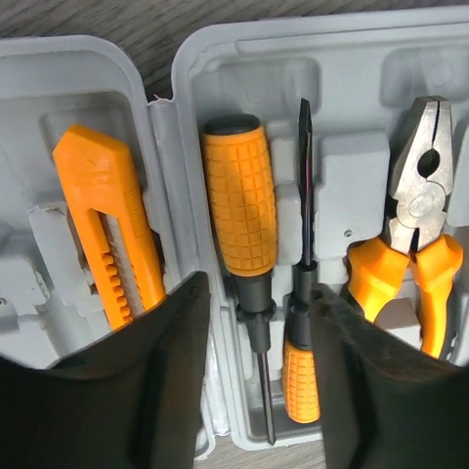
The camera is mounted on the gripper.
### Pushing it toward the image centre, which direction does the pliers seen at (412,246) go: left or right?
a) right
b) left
b) left

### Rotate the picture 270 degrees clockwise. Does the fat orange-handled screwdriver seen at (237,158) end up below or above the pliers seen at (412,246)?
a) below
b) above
a) below

